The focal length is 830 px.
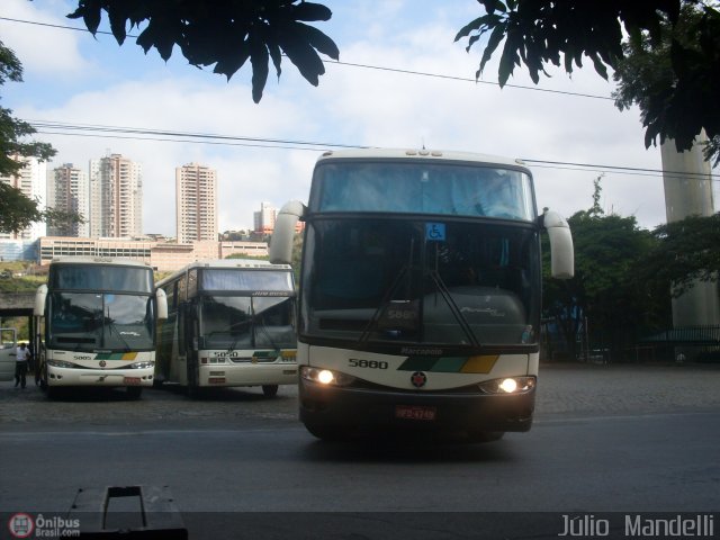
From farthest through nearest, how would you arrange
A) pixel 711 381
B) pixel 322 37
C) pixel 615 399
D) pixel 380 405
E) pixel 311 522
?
pixel 711 381
pixel 615 399
pixel 380 405
pixel 311 522
pixel 322 37

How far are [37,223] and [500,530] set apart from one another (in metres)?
25.9

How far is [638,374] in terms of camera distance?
3088cm

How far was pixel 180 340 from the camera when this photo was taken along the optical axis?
870 inches

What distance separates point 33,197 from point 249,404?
1397 cm

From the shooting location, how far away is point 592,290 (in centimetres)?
3734

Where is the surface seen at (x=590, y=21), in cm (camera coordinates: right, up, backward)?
(148, 160, -536)

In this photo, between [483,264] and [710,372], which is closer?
[483,264]

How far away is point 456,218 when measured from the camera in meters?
9.41

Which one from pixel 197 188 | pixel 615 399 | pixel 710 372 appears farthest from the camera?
pixel 197 188

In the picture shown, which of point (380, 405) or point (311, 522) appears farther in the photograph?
point (380, 405)

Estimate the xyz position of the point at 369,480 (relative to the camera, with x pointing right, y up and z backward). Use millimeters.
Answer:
(93, -2058, -8094)

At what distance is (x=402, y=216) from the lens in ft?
30.7

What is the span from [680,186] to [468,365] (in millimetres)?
39701

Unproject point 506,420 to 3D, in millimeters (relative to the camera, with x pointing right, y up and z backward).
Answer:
(1616, -1653, -9133)

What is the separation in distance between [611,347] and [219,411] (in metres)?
30.8

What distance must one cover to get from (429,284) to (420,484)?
224cm

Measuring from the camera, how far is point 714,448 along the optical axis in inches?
410

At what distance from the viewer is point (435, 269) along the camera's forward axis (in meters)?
9.19

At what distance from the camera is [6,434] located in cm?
1247

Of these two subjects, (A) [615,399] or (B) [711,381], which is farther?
(B) [711,381]

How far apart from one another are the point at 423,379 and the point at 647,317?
40.0 m

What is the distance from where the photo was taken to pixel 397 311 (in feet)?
29.6
